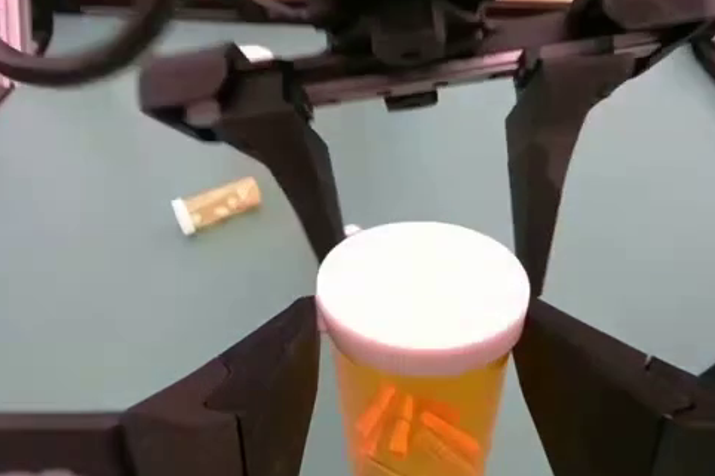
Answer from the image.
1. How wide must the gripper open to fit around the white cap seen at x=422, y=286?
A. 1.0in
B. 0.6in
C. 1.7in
C
